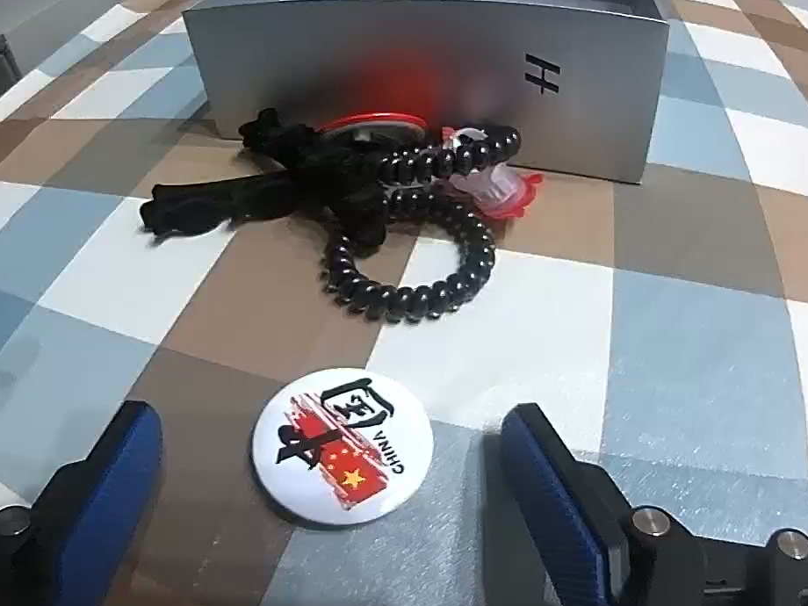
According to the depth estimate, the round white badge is twelve centimetres from the camera.
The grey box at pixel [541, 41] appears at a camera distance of sixteen centimetres.
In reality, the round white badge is four centimetres wide.
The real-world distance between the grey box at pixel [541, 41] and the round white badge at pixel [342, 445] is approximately fourteen centimetres.
